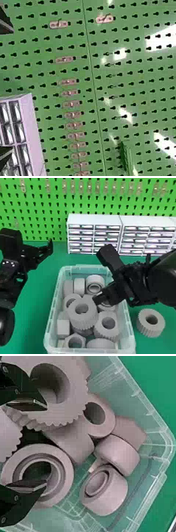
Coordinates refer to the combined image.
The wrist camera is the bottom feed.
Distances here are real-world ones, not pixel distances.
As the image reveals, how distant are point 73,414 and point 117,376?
0.362 ft

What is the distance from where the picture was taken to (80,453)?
0.908 ft

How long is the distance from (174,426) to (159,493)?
0.756 ft

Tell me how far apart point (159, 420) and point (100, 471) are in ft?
0.547

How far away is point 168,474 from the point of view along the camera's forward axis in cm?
49.5

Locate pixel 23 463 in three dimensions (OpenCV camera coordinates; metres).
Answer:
(-0.090, 0.028, 0.244)

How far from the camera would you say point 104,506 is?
0.977ft

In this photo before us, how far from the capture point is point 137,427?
1.090 feet

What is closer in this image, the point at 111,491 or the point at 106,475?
the point at 111,491

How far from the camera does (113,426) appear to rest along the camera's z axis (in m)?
0.330

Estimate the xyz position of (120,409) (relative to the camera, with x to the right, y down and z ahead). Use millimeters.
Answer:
(70, -74, 331)

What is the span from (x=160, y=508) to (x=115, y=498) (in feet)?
0.923

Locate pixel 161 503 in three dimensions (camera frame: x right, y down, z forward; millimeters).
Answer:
(239, 198, 488)

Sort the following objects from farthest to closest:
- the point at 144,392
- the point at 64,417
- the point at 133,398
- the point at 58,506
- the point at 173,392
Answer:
the point at 173,392 → the point at 144,392 → the point at 58,506 → the point at 133,398 → the point at 64,417

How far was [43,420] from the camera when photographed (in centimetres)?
20.2

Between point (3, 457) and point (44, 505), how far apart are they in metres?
0.091

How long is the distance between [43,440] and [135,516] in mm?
213

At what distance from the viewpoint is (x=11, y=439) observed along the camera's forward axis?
0.759ft

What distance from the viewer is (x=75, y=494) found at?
37.8 centimetres

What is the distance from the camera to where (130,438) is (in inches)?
12.71

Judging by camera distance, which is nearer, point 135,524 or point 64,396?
point 64,396

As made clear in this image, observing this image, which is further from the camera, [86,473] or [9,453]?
[86,473]

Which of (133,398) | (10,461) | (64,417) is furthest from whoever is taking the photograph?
(133,398)
